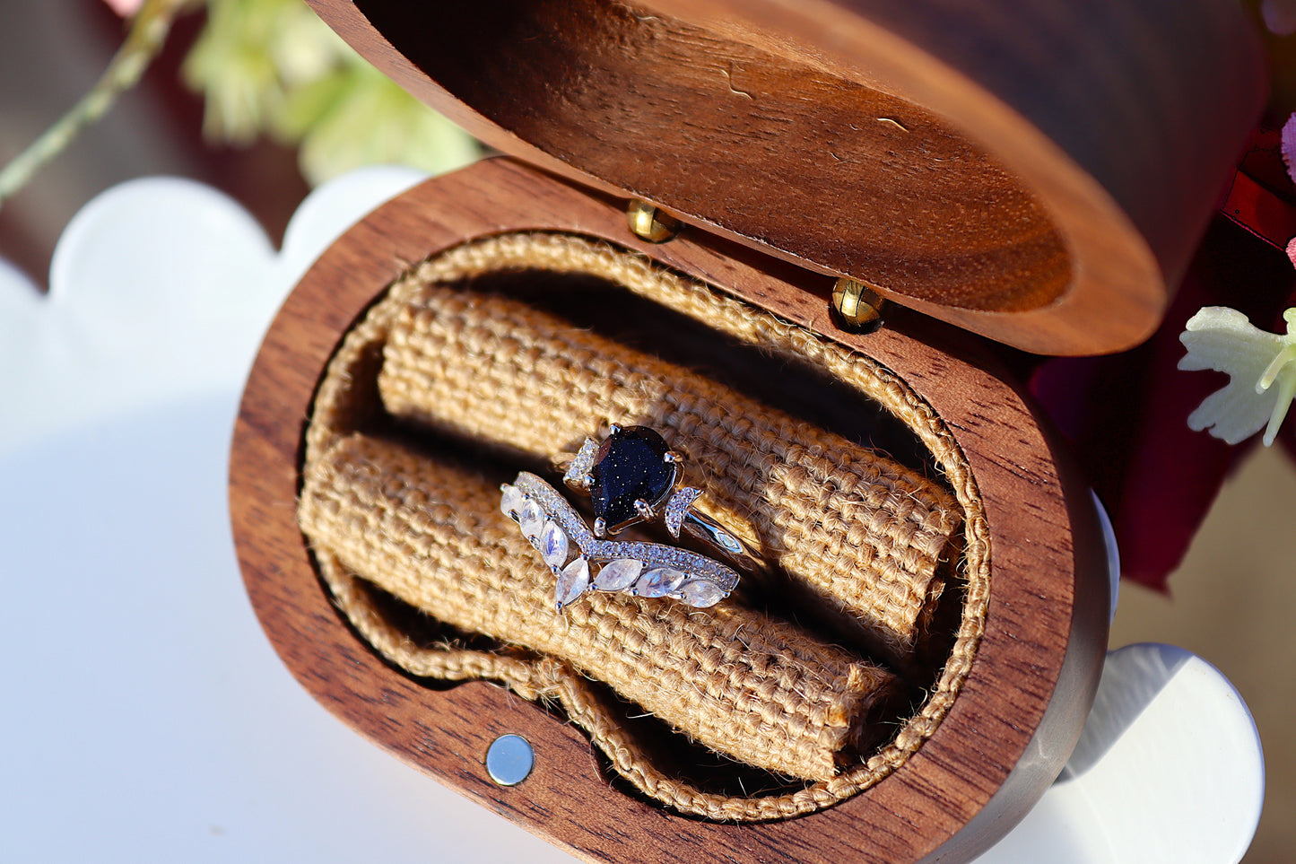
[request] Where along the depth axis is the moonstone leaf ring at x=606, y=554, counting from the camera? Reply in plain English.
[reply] Around 110 mm.
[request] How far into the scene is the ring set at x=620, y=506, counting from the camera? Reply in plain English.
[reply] It's 110 mm away.
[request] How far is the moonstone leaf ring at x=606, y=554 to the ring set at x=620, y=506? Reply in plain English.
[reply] I get 4 mm.
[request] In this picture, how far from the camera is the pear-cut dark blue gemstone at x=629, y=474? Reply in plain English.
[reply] I'd say 108 mm.
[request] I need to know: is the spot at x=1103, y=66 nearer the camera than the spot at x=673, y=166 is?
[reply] yes
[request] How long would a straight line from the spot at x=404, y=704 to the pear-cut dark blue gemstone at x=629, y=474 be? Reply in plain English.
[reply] They're about 28 mm apart.
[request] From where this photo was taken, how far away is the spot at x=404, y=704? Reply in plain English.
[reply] Estimated at 117 mm.
